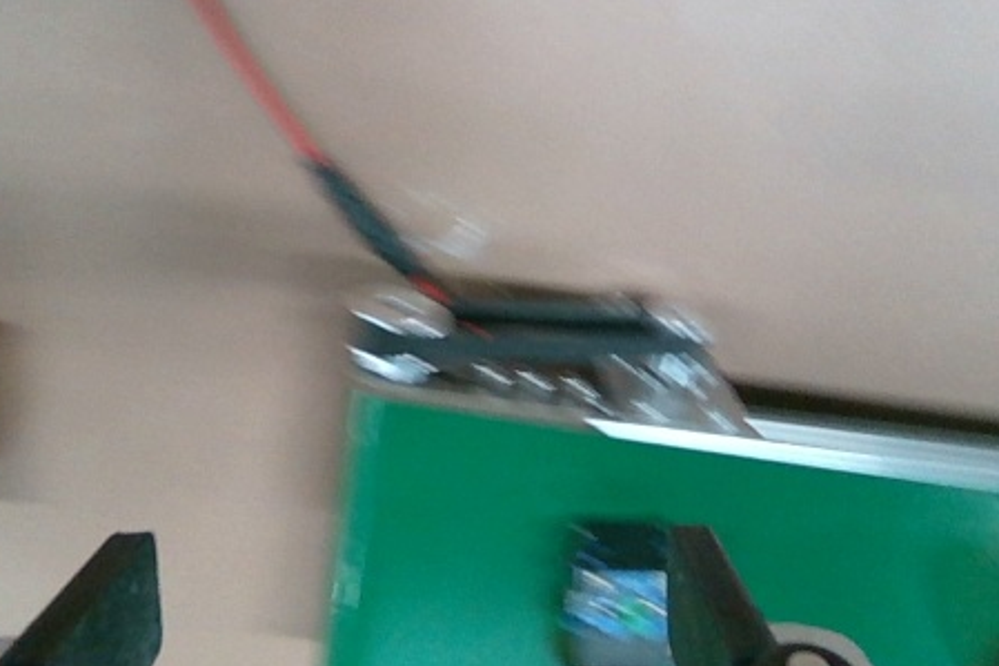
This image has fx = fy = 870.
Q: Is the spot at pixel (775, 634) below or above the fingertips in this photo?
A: below
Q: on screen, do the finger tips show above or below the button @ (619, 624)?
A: above
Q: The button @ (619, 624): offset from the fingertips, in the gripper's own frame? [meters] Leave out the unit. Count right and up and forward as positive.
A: +0.062, -0.090, +0.128
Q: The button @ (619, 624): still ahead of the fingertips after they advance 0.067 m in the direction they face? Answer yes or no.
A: yes
